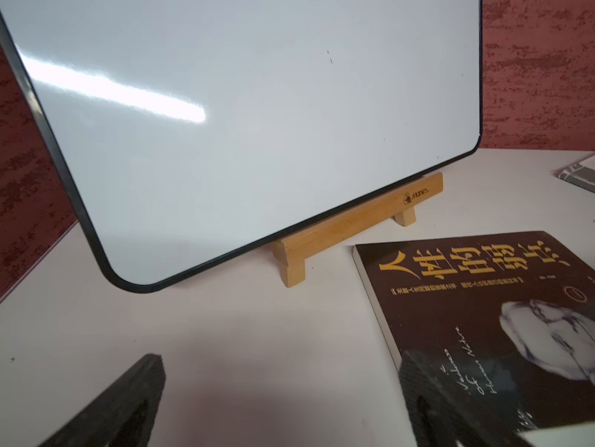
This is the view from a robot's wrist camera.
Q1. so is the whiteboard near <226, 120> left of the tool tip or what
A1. Yes

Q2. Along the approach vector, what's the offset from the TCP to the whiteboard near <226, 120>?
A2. 4.6 inches

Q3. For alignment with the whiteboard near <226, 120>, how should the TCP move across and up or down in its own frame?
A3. Left 1.5 inches; up 2.7 inches

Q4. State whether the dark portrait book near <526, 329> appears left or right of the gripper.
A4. Right

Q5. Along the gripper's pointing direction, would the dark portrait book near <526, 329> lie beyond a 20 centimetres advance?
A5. No

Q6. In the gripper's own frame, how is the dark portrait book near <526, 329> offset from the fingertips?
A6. Right 7.1 inches; down 2.5 inches; forward 2.7 inches

